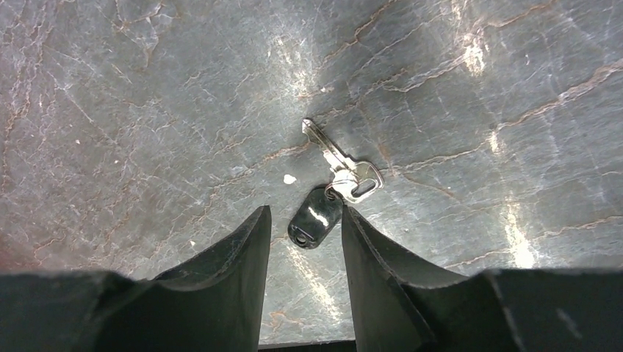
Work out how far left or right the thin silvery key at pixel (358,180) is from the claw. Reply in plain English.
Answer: I'd say 1.1 inches to the right.
